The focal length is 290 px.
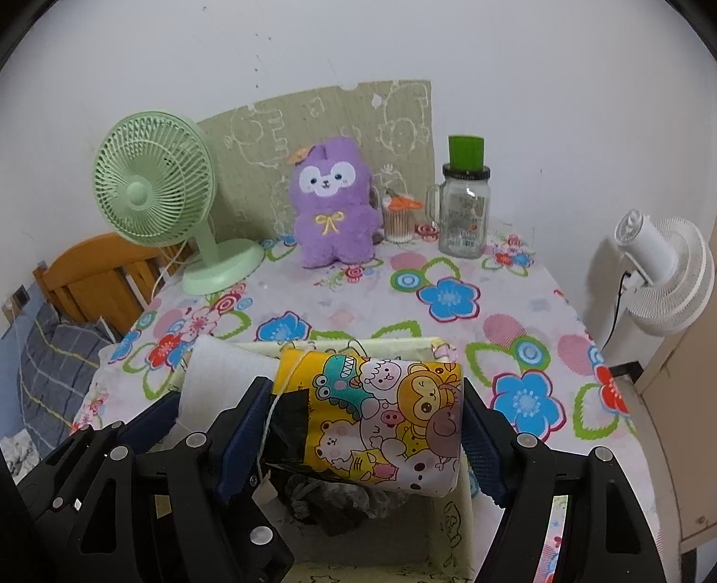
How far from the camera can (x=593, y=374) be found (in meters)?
0.227

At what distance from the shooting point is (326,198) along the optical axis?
0.421 metres

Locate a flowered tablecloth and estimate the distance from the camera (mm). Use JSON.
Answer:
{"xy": [457, 295], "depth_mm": 363}

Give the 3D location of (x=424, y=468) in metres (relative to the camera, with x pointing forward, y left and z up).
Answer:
(0.079, -0.021, -0.057)

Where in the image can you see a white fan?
[663,267]

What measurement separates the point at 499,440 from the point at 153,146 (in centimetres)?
43.3

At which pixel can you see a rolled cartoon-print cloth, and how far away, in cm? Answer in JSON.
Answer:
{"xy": [387, 417], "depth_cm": 9.2}

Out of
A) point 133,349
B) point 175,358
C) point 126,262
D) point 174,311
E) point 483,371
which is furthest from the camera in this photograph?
point 126,262

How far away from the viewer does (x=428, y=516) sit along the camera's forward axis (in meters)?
0.149

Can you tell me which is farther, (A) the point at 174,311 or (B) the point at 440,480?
(A) the point at 174,311

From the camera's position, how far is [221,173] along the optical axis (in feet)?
1.649

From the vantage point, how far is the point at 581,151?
1.355 feet

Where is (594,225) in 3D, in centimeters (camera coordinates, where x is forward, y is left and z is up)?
(50.4, -56.1, 16.6)

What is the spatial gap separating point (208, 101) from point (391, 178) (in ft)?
1.287

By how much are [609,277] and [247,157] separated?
936 millimetres

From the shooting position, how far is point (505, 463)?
0.061m

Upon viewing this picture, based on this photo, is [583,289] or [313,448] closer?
[313,448]

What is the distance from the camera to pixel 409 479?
78 millimetres

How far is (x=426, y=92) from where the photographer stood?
1.325 feet

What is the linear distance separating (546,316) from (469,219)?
0.176 metres
